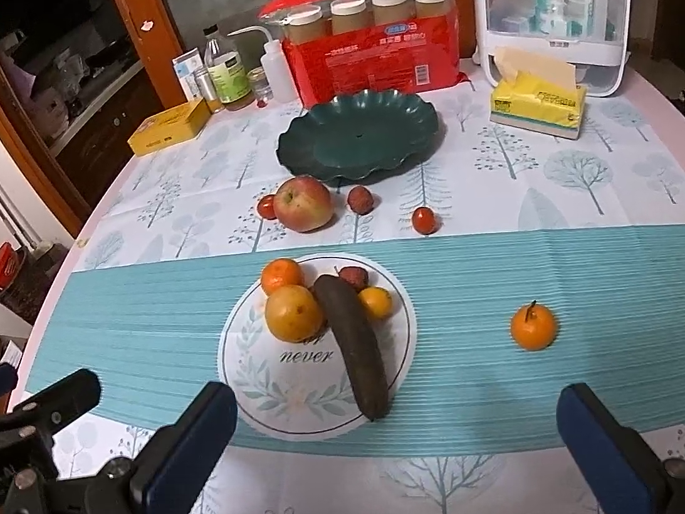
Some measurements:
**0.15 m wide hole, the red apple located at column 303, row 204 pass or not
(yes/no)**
yes

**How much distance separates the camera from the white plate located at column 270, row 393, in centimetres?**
33

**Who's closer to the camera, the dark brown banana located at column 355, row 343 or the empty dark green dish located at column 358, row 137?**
dark brown banana

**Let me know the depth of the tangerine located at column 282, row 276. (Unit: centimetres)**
37

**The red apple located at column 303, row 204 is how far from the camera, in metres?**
0.41

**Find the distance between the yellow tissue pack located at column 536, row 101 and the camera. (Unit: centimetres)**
48

